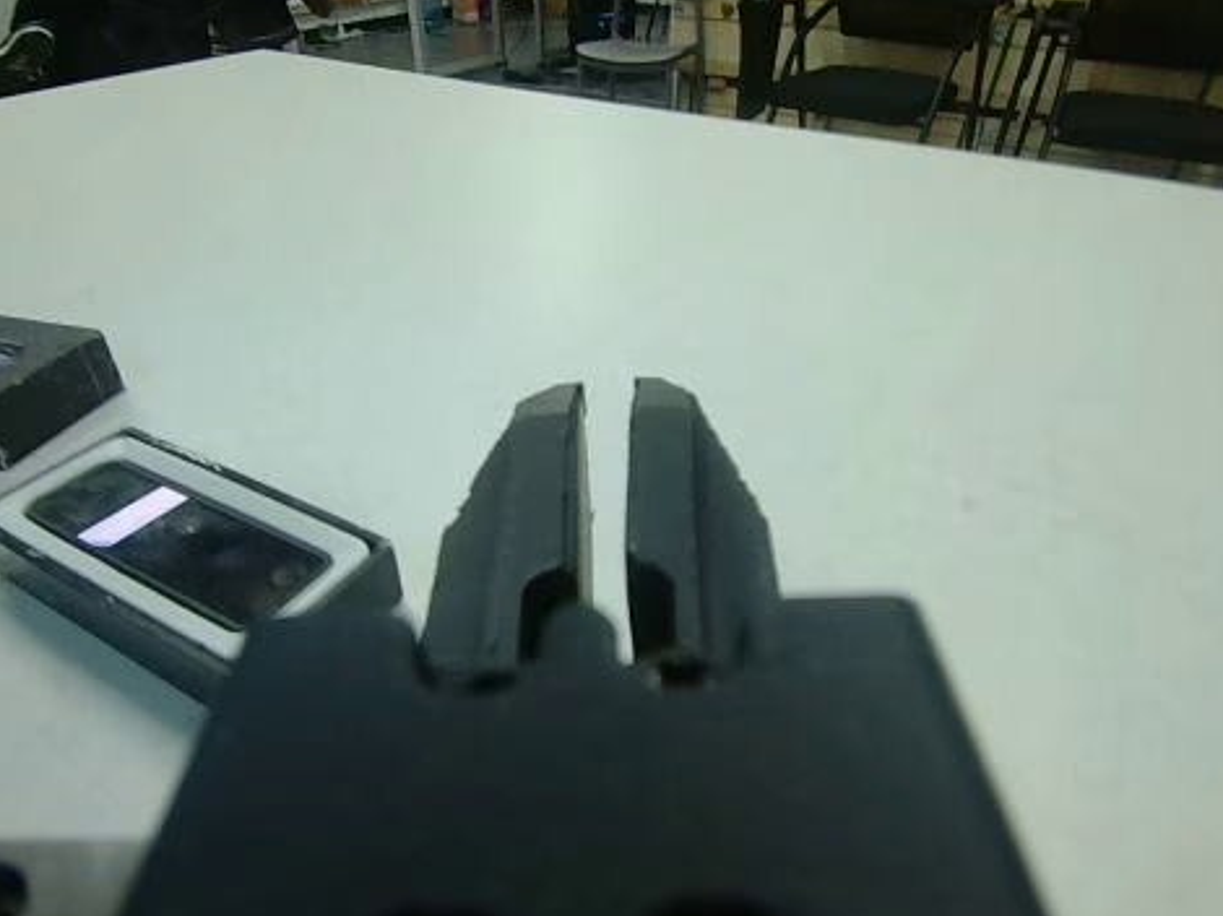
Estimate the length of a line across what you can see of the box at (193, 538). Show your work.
True size ≈ 5.5 cm
Edges: (135, 662), (226, 469)
Apparent size = √((226 − 135)² + (662 − 469)²) = 213 px
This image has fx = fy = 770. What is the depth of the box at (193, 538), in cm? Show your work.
Distance from the camera = focal length × true size / apparent size = 770 × 5.5 / 213 = 19.9 cm
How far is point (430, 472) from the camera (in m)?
0.256
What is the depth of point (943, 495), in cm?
24.6
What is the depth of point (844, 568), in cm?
22.0
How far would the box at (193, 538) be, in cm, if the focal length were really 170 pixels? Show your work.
Distance from the camera = focal length × true size / apparent size = 170 × 5.5 / 213 = 4.4 cm
